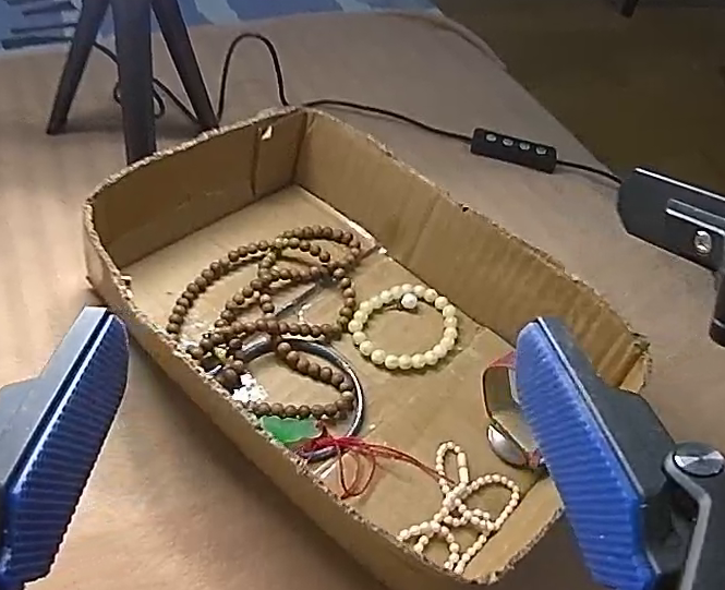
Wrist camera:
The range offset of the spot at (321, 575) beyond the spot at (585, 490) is 189 mm.
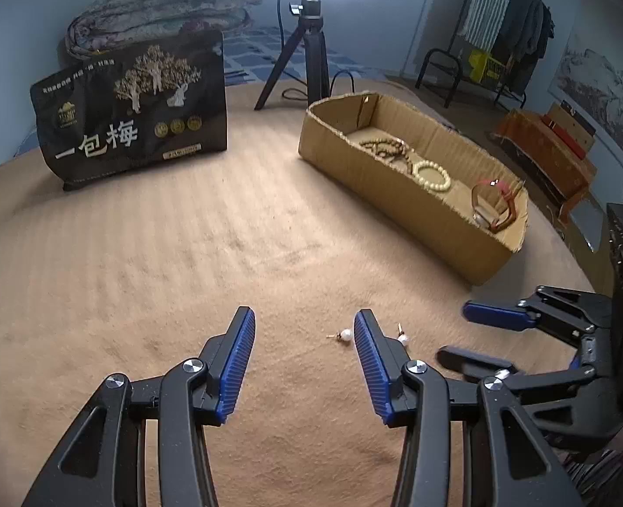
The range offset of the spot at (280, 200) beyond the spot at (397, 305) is 47 mm.
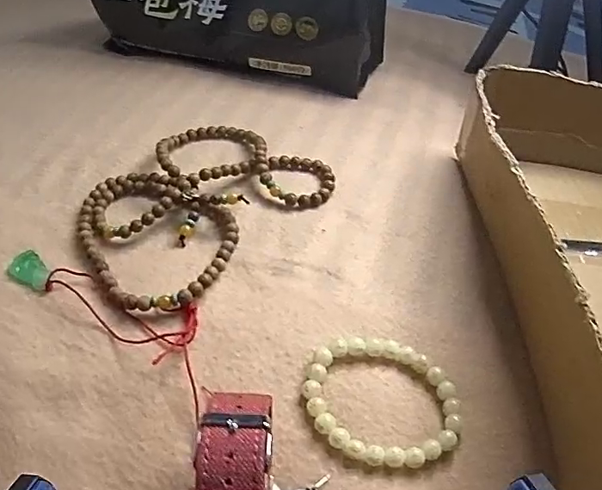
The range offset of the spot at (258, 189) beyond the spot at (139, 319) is 67 mm.
